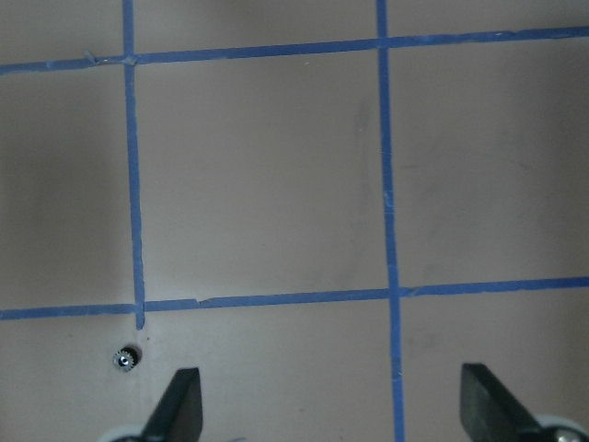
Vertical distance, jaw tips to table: 10.0 inches
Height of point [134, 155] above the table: 0.0 inches
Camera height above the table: 16.2 inches
